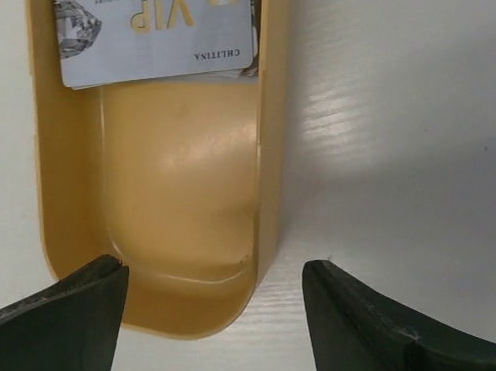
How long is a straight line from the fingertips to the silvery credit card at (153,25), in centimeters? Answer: I estimate 9.9 centimeters.
